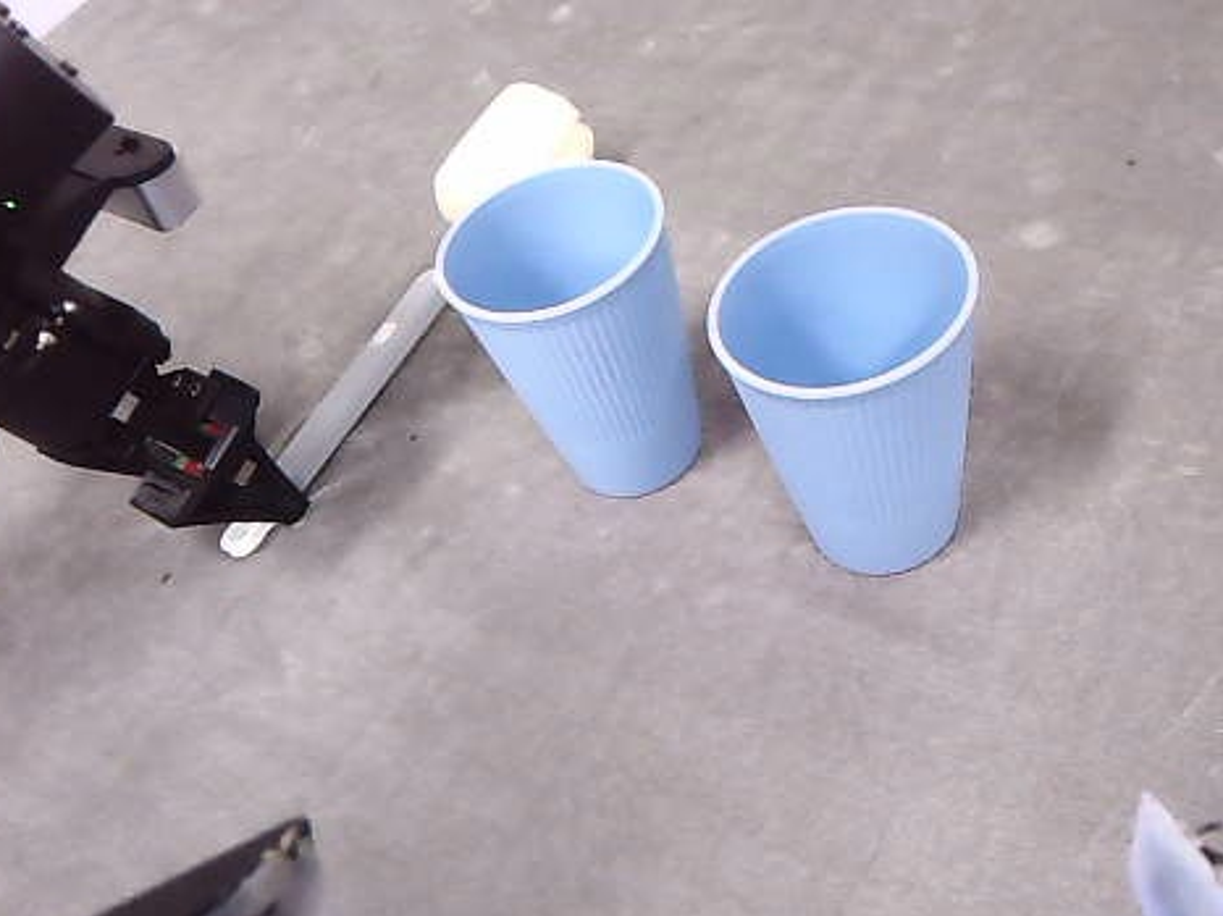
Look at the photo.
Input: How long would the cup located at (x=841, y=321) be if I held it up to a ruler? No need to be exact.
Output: Approx. 0.11 metres
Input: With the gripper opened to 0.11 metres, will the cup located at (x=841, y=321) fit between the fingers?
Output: Yes
